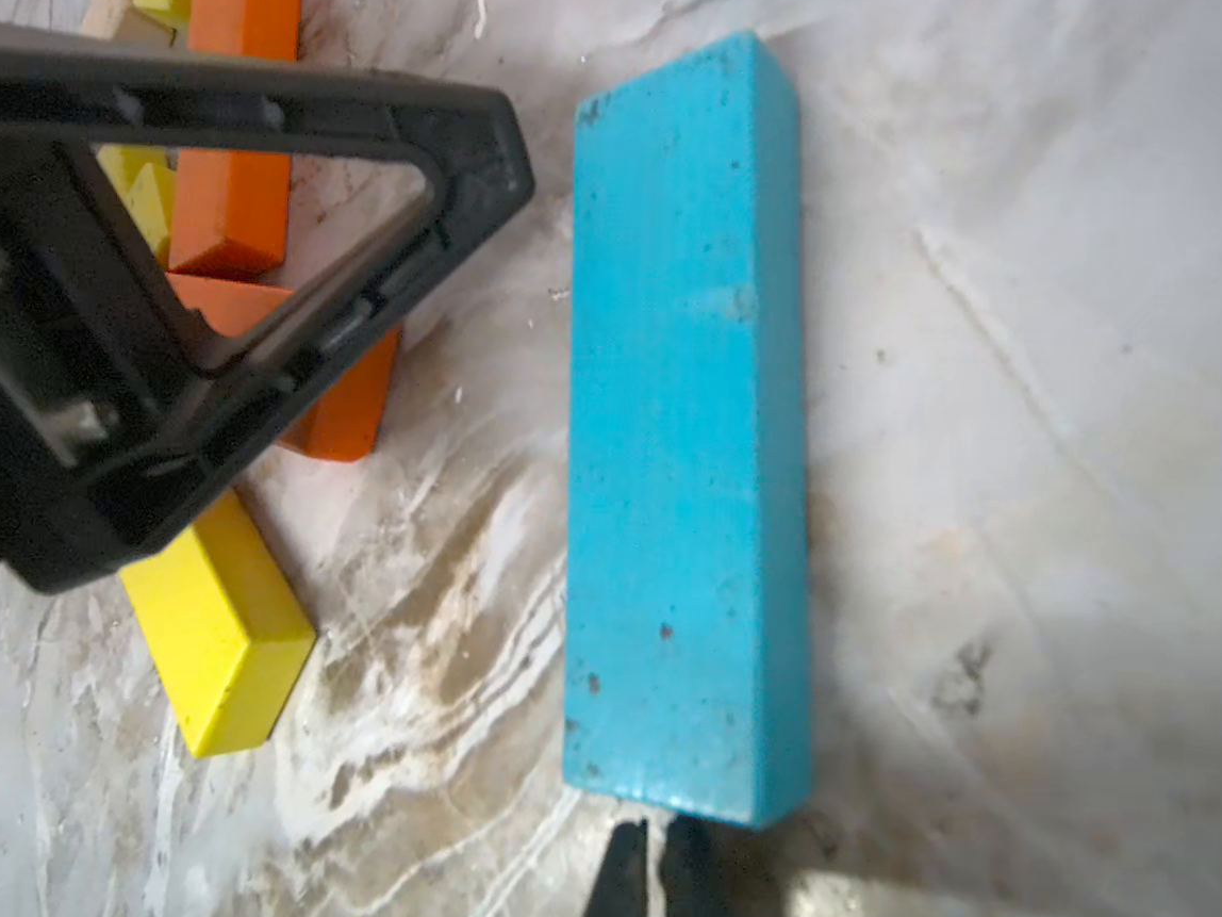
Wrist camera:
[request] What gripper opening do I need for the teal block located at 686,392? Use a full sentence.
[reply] The width across the teal block located at 686,392 works out to 3.0 cm.
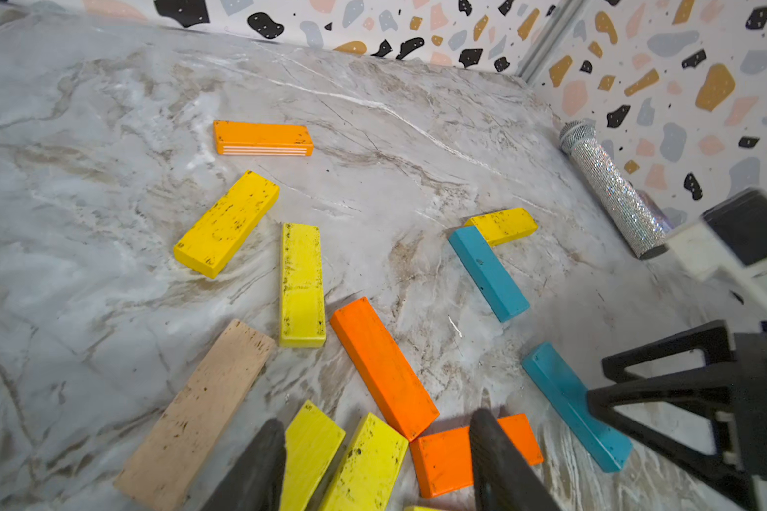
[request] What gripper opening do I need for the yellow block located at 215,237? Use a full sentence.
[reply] The width across the yellow block located at 215,237 works out to 3.3 cm.
